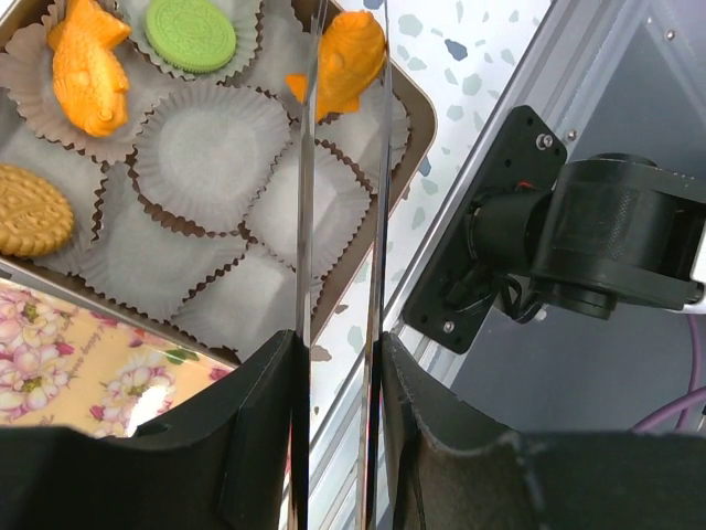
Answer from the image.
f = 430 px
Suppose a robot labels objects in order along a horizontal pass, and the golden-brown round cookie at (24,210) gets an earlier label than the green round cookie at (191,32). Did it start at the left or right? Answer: left
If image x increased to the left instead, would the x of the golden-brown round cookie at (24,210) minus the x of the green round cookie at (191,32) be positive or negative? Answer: positive
